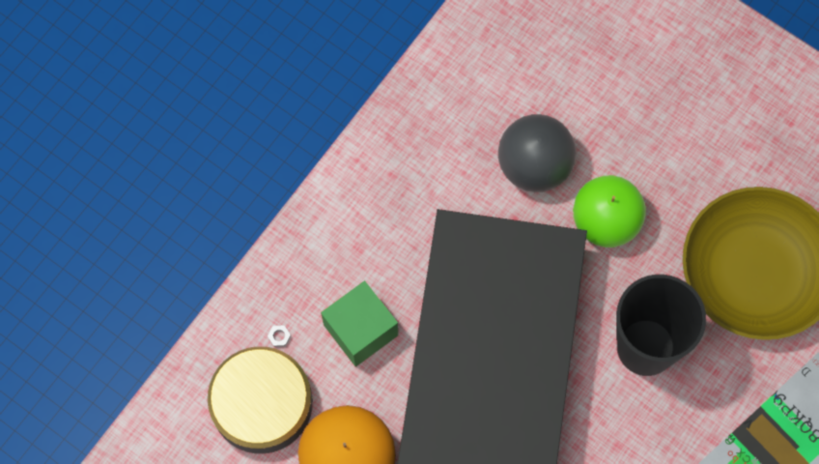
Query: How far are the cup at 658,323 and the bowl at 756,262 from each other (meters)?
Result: Approx. 0.10 m.
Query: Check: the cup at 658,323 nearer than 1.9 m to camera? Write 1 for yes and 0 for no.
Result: 1
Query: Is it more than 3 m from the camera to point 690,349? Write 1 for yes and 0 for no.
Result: 0
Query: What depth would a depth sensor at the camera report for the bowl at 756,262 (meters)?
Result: Approx. 1.54 m.
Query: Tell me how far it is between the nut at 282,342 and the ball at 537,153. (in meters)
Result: Approx. 0.27 m.
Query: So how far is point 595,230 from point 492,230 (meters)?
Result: Approx. 0.09 m.
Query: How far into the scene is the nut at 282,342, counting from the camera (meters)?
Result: Approx. 1.52 m.
